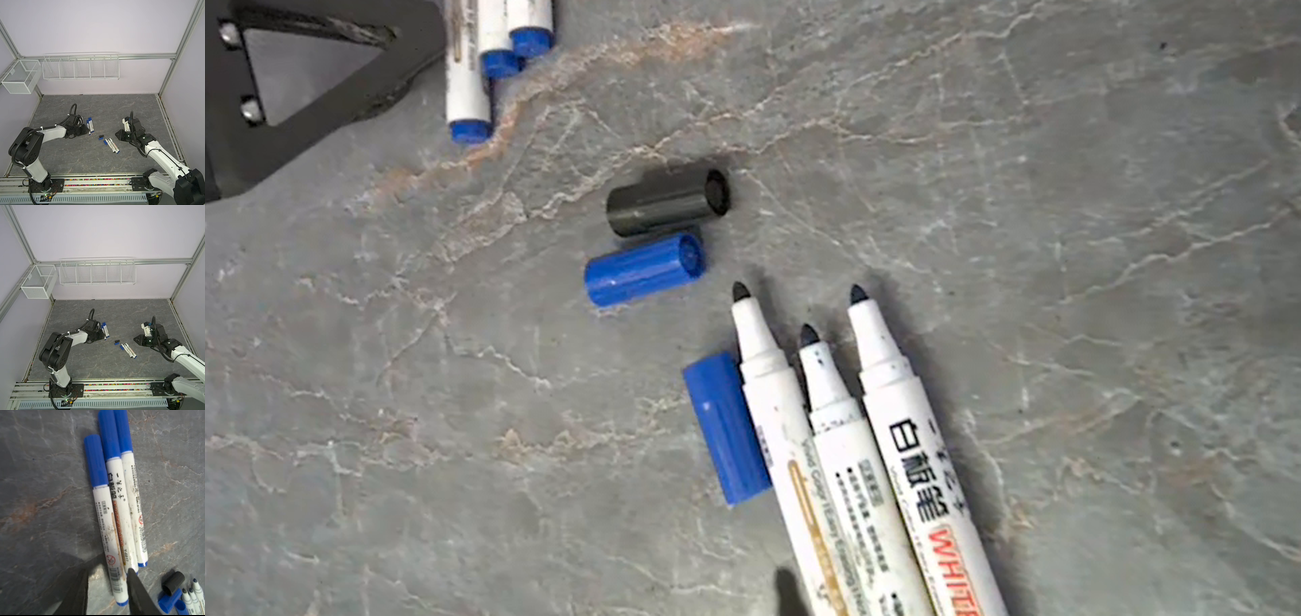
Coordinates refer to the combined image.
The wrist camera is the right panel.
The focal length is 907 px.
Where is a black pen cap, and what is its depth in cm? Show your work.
Position in the image: (666, 196)
Edges: (604, 214), (729, 184)
Size in the image = √((729 - 604)² + (214 - 184)²) = 129 px
Actual size ≈ 3.7 cm
Distance from the camera = focal length · actual size / size in the image = 907 · 3.7 / 129 = 26.0 cm
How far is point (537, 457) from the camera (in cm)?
28.0
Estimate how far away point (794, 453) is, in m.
0.215
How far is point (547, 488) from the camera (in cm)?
27.6
